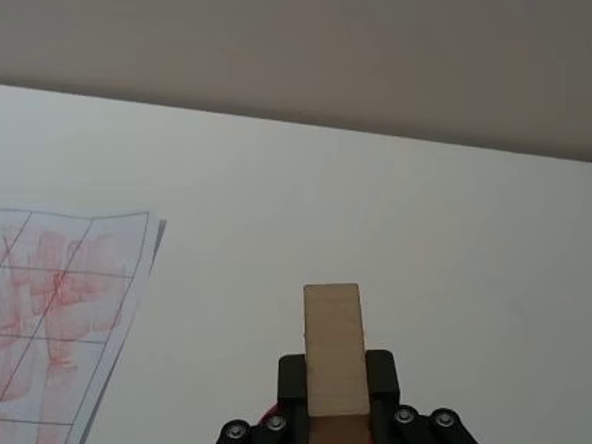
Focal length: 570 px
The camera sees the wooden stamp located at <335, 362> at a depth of 163 millimeters.
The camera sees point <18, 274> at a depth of 271 millimeters.
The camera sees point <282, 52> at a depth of 350 millimeters.
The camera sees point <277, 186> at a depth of 318 millimeters.
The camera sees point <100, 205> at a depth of 303 millimeters.
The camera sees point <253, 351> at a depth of 247 millimeters.
